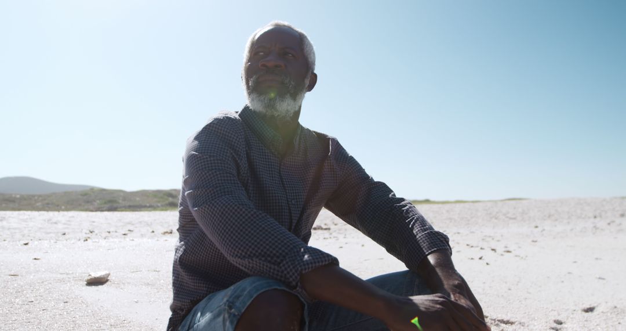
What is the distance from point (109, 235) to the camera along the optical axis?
26.8ft

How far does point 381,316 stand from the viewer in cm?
148

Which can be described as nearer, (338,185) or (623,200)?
(338,185)

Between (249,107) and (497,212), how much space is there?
1383 centimetres

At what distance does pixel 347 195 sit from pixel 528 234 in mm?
8652

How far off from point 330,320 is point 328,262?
68 cm

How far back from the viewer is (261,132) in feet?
7.20

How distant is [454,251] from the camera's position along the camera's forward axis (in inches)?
271

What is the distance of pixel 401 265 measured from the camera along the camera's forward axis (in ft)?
18.0

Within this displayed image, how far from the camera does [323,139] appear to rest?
253 cm

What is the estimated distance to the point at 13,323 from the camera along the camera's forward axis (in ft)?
9.16

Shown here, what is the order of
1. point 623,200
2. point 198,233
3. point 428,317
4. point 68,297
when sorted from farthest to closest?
point 623,200
point 68,297
point 198,233
point 428,317

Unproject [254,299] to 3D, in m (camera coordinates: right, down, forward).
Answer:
(-0.18, 0.42, 1.43)

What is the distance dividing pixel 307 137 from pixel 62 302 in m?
2.30

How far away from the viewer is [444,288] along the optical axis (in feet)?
6.28

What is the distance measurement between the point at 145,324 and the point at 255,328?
1.88 meters

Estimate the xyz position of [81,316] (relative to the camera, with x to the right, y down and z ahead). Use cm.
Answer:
(-154, 100, 302)

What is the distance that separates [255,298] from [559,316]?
3014 mm

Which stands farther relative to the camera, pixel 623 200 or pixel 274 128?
pixel 623 200

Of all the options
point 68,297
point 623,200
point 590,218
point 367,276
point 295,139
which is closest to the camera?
point 295,139

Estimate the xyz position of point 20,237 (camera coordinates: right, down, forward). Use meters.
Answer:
(-4.62, 1.14, 7.16)

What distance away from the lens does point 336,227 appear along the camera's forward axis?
11.0 meters

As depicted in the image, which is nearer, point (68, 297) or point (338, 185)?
point (338, 185)
